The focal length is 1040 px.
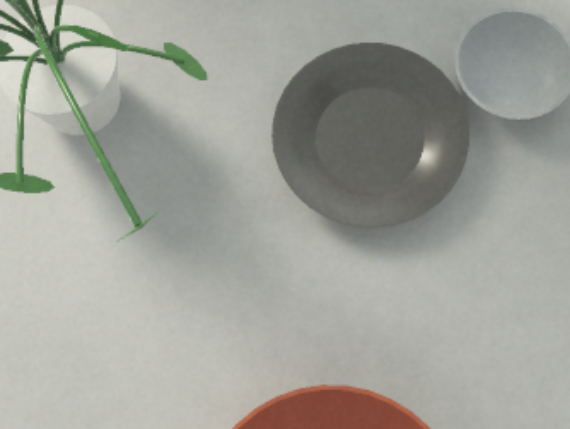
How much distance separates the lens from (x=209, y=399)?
0.732 m

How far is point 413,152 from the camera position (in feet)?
2.520

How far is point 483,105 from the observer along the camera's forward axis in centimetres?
75.3

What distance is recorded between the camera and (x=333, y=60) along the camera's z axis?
78.1cm

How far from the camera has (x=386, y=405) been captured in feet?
2.250
